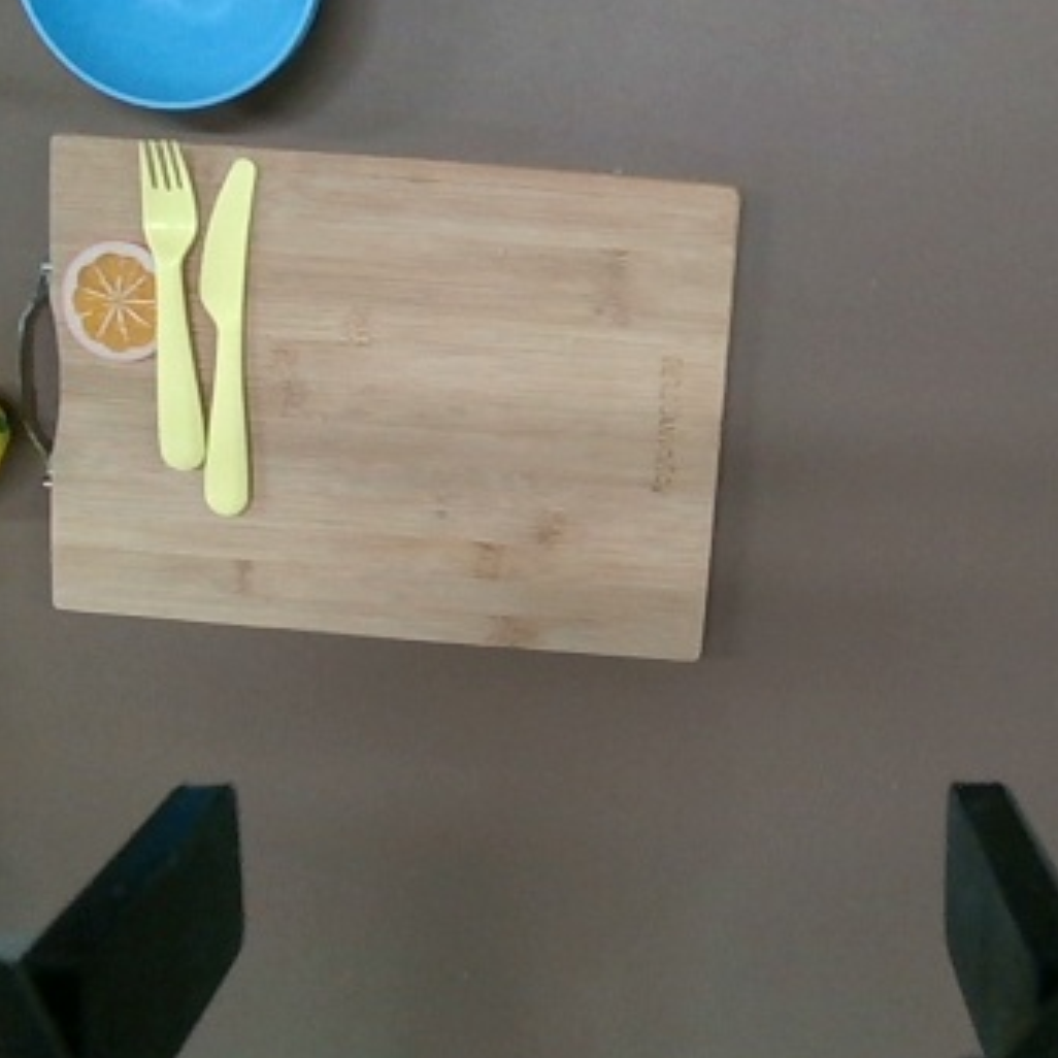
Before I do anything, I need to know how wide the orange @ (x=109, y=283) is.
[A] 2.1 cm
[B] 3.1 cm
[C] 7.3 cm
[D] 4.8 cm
[D]
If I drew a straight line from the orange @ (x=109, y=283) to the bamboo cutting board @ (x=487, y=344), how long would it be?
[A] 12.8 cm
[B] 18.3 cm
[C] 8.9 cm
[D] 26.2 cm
[B]
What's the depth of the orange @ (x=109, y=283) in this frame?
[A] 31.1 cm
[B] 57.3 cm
[B]
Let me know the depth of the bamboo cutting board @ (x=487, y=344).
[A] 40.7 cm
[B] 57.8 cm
[B]
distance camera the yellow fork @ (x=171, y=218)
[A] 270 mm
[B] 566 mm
[B]
